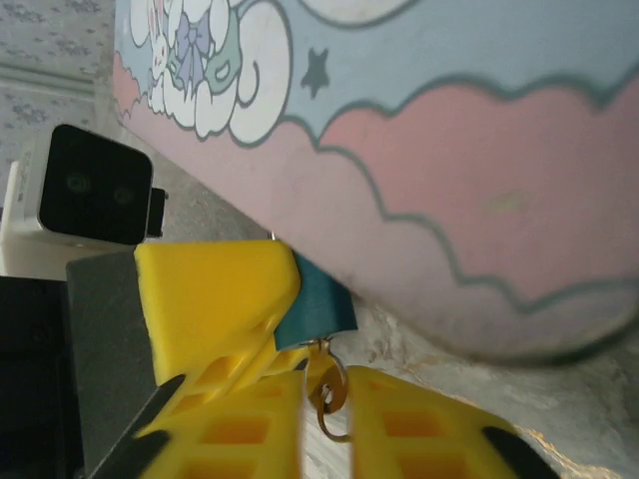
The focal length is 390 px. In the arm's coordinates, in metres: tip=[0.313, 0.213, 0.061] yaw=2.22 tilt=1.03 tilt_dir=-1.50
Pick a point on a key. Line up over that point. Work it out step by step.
Key: at (325, 393)
Where the gripper would land: (329, 386)
Gap right in the picture ~ 0.000 m
Gap up in the picture ~ -0.001 m
Picture right, in the arm's axes = (cos(yaw), sin(yaw)) = (cos(2.22), sin(2.22)) = (-0.605, 0.797)
Picture up, in the arm's axes = (-sin(yaw), cos(yaw)) = (-0.797, -0.605)
Move = gap right * picture right + gap up * picture up = 0.000 * (-0.605, 0.797) + (-0.001) * (-0.797, -0.605) = (0.001, 0.001) m
New position = tip + move = (0.313, 0.213) + (0.001, 0.001) = (0.314, 0.214) m
Distance to move = sqrt(0.001**2 + 0.001**2) = 0.001 m
Lined up before moving (within 0.02 m)? 0.001 < 0.02, so yes
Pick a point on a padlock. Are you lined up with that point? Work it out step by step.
Padlock: at (315, 311)
Where the gripper would land: (329, 386)
Gap right in the picture ~ 0.001 m
Gap up in the picture ~ 0.018 m
Picture right, in the arm's axes = (cos(yaw), sin(yaw)) = (cos(2.22), sin(2.22)) = (-0.605, 0.797)
Picture up, in the arm's axes = (-sin(yaw), cos(yaw)) = (-0.797, -0.605)
Move = gap right * picture right + gap up * picture up = 0.001 * (-0.605, 0.797) + 0.018 * (-0.797, -0.605) = (-0.015, -0.010) m
New position = tip + move = (0.313, 0.213) + (-0.015, -0.010) = (0.298, 0.203) m
Distance to move = sqrt((-0.015)**2 + (-0.010)**2) = 0.018 m
Lined up (within 0.02 m)? 0.018 < 0.02, so yes
